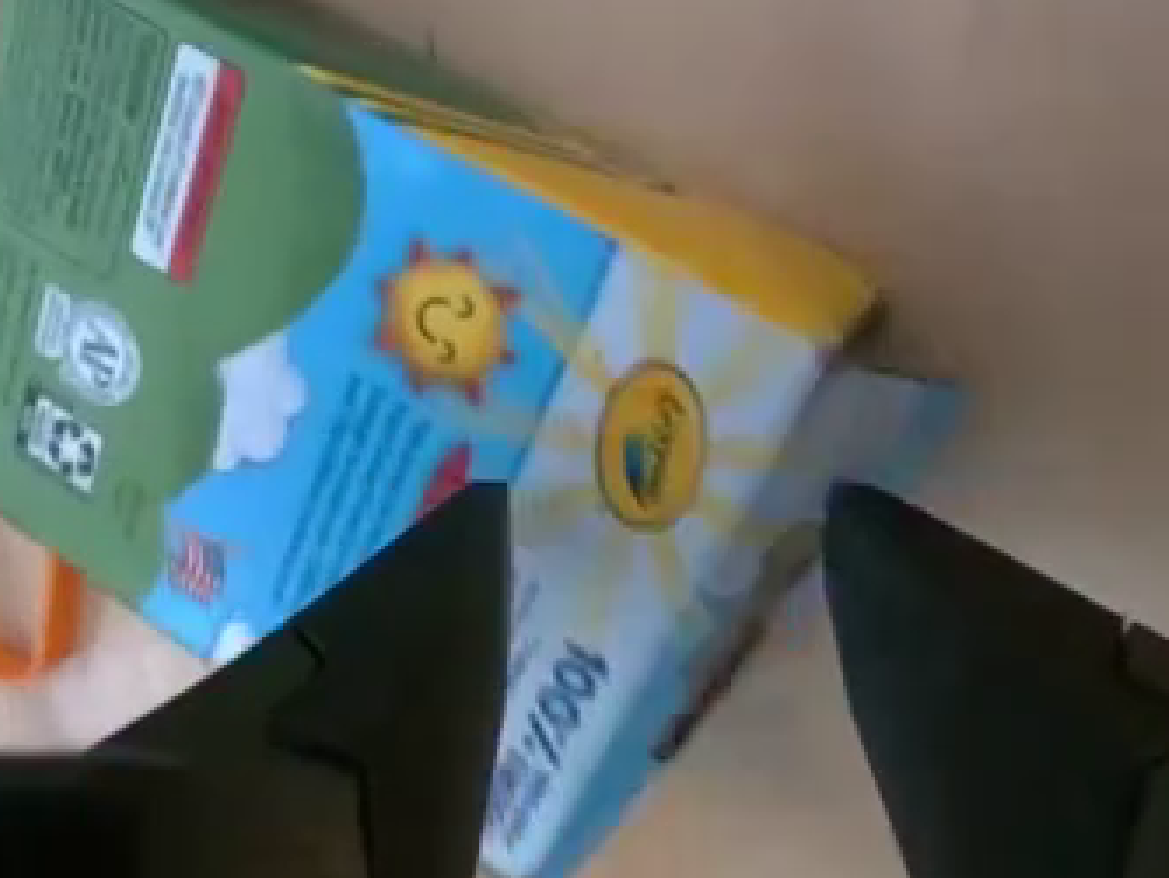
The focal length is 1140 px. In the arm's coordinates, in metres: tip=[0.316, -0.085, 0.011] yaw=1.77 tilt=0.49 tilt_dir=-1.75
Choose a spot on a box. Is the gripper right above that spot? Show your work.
Box: at (334, 299)
Where the gripper would land: (677, 543)
Gap right in the image ≈ -0.033 m
Gap up in the image ≈ 0.023 m
Image right, in the arm's axes = (cos(yaw), sin(yaw)) = (cos(1.77), sin(1.77)) = (-0.198, 0.980)
Image up, in the arm's axes = (-sin(yaw), cos(yaw)) = (-0.980, -0.198)
Move = gap right · image right + gap up · image up = -0.033 · (-0.198, 0.980) + 0.023 · (-0.980, -0.198) = (-0.016, -0.037) m
Target = tip + move = (0.316, -0.085) + (-0.016, -0.037) = (0.300, -0.122) m
Length of the move = √((-0.016)² + (-0.037)²) = 0.040 m
Lined up (within 0.02 m)? 0.040 ≥ 0.02, so no
